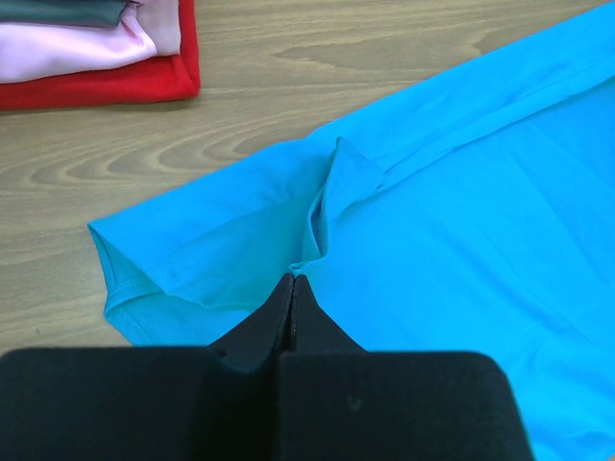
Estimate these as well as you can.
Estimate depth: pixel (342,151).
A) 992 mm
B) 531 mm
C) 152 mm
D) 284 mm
D
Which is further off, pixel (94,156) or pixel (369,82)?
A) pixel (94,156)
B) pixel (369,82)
B
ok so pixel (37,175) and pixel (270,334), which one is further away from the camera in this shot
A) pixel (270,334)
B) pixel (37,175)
B
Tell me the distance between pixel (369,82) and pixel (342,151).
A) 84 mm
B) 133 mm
A
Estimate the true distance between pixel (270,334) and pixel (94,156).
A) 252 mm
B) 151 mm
A
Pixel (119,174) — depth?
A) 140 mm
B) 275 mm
B
